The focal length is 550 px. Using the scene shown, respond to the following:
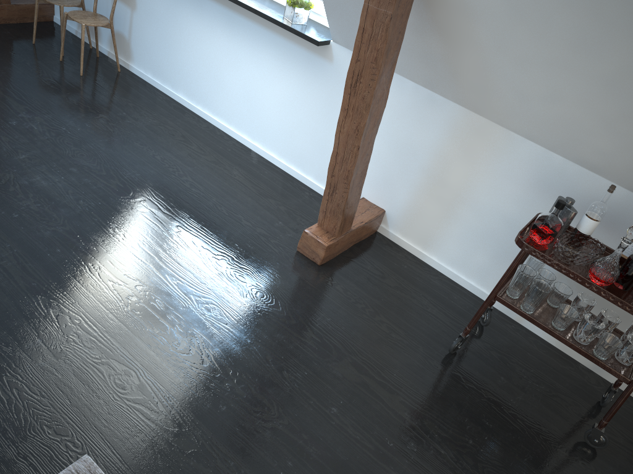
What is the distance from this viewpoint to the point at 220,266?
112 inches

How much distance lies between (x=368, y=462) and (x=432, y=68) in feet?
6.23

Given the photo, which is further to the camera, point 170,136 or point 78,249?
point 170,136

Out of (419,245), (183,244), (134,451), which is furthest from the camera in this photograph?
(419,245)

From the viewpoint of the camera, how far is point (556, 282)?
2.61m

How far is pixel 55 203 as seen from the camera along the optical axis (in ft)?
9.53

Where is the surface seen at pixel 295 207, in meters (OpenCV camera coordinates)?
(-0.13, -0.19, 3.47)

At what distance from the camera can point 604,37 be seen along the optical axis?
76.7 inches

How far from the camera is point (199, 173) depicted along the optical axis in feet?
11.5

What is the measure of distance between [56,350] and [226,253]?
999mm

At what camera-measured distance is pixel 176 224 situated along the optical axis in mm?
3021

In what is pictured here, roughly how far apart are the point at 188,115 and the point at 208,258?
5.38ft

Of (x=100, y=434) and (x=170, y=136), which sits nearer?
(x=100, y=434)

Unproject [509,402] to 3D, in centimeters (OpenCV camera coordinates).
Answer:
(91, 79, 260)

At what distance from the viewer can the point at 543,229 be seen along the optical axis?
239 cm

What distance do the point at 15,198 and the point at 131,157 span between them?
0.77 meters

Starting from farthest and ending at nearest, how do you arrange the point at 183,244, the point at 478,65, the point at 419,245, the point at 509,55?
the point at 419,245 > the point at 183,244 > the point at 478,65 > the point at 509,55

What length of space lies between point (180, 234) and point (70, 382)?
106 centimetres

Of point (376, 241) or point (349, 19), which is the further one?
point (376, 241)

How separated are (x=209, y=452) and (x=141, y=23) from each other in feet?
11.1

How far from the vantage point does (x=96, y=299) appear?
2451mm

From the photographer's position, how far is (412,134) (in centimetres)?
313

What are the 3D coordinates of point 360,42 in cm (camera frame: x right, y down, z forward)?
(19, -84, 236)
